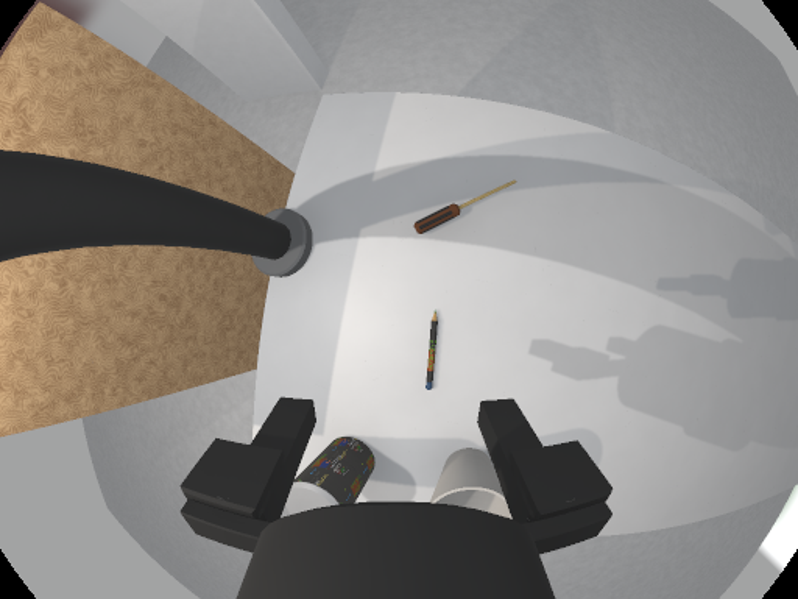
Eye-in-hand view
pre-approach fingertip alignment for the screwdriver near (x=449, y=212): 0.057 meters to the right and 0.087 meters up
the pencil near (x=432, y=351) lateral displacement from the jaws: 0.038 meters to the right
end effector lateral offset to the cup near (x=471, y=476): 0.069 meters to the right
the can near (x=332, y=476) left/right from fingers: 0.065 meters to the left
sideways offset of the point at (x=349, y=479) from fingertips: 0.050 meters to the left
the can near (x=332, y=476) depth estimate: 0.249 meters
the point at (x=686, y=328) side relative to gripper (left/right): right
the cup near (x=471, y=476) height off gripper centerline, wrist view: 0.150 meters down
